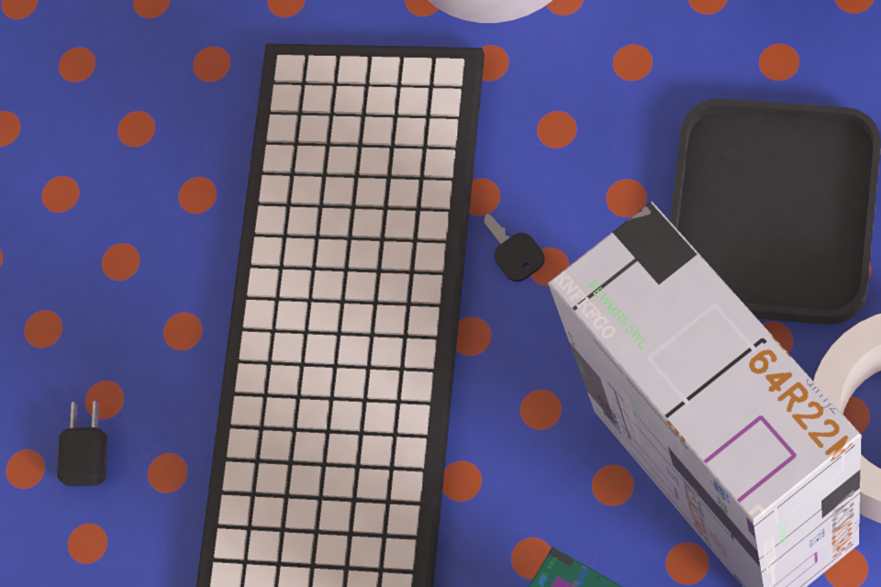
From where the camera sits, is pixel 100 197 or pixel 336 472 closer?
pixel 336 472

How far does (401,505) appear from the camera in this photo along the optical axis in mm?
1287

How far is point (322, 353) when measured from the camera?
4.342ft

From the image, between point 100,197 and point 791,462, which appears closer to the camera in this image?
point 791,462

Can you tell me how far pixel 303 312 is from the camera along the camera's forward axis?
133.3cm

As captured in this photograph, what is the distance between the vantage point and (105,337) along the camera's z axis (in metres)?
1.37

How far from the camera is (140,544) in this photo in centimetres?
132.2

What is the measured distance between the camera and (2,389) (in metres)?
1.37

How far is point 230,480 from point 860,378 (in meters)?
0.35

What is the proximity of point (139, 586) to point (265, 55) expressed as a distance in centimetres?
32.0

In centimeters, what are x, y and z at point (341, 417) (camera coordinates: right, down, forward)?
(-5.5, 6.9, 130.9)

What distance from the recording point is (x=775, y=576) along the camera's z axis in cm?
117.8

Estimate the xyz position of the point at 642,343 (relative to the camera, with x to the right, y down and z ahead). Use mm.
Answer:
(93, 23, 1082)

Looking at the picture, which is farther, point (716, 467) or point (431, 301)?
point (431, 301)

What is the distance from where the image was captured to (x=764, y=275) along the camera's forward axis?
1.31 meters

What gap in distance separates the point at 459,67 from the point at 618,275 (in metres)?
0.31

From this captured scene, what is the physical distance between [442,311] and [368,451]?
9.0 cm

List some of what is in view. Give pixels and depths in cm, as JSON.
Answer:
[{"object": "keyboard", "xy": [344, 319], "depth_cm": 132.8}, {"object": "box", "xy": [711, 404], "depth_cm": 106.7}]
